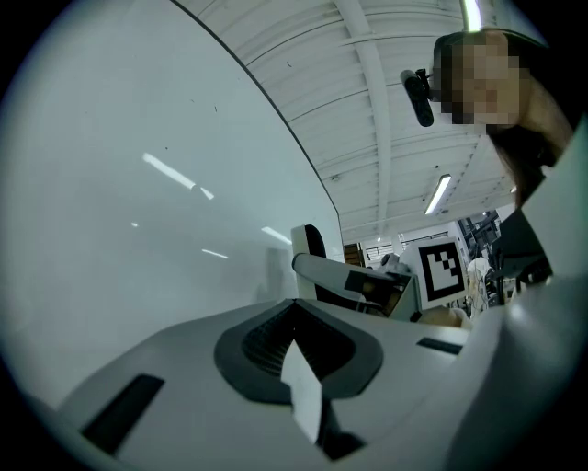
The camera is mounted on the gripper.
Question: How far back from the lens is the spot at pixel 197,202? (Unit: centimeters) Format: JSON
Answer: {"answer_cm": 14.2}

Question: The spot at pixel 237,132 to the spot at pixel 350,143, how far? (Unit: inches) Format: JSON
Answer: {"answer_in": 68.1}

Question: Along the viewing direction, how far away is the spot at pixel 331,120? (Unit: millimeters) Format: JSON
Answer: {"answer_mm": 1211}

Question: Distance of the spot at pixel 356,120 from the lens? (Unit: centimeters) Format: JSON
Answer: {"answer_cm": 118.4}

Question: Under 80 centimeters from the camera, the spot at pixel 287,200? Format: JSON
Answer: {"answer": true}

